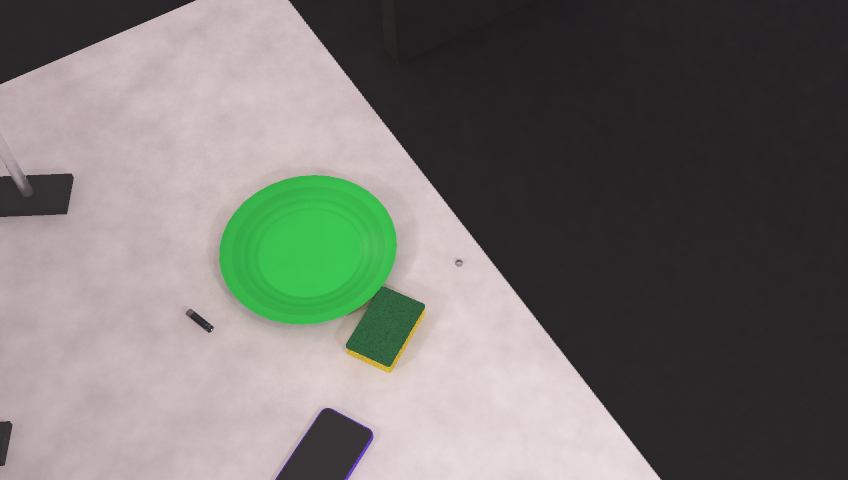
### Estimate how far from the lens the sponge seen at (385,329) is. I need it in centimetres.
142 centimeters.

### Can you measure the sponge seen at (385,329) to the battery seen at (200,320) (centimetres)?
25 centimeters.

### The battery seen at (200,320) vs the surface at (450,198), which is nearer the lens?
The battery seen at (200,320).

